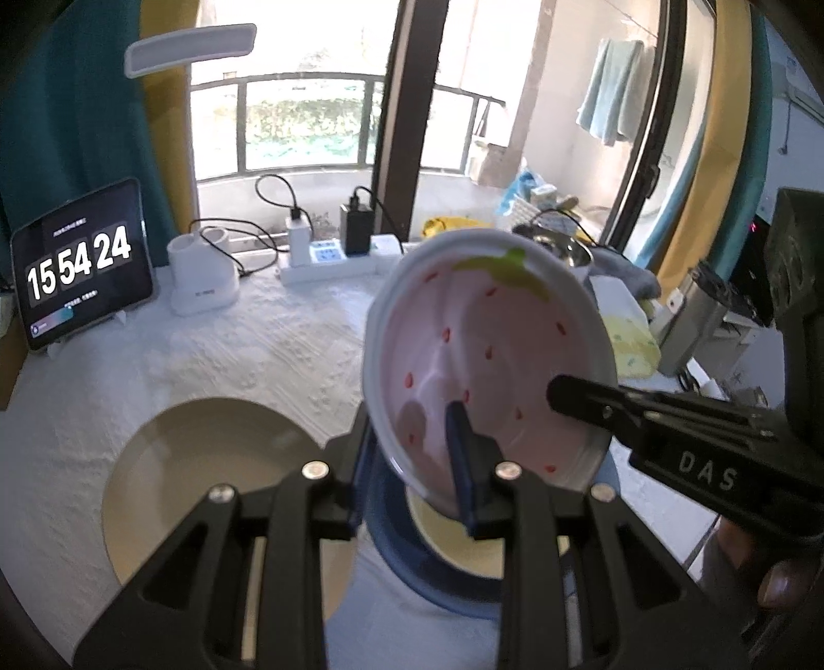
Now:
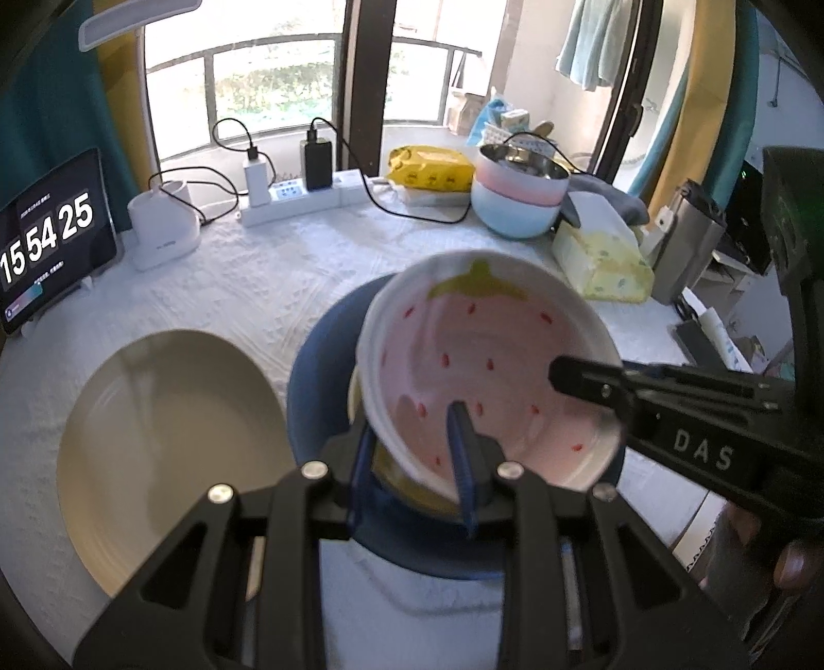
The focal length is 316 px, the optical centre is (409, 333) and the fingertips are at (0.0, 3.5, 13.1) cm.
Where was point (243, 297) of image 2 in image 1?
[287, 361]
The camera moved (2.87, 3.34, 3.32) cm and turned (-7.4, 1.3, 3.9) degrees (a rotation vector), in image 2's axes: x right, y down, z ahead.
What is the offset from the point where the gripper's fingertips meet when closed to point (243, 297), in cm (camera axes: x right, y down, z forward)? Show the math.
In image 1: (287, 361)
Lens distortion: too large to triangulate
Depth by eye ≈ 27.4 cm
Right of the camera ≈ -16.0 cm
Down from the camera ≈ -3.5 cm
Offset = (right, down, depth) - fingertips = (-16.0, -3.5, 27.4) - (0.0, 3.5, 13.1) = (-16.0, -7.0, 14.3) cm
Between the fingers? no
